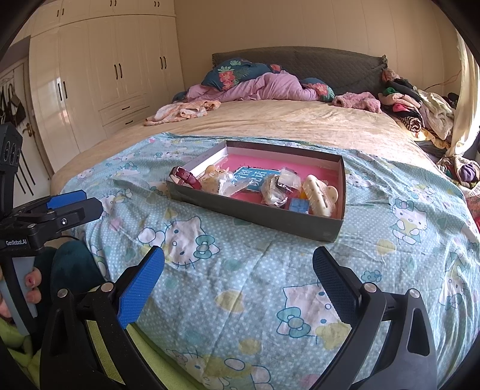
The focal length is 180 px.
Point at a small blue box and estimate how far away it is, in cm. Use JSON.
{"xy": [299, 206], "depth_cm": 25.0}
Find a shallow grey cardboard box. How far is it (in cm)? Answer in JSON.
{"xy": [260, 215], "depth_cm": 25.5}
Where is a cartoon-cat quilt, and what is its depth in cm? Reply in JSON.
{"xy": [240, 284], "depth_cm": 19.8}
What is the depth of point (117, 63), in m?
1.443
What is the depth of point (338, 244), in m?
0.222
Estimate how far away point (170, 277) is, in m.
0.212
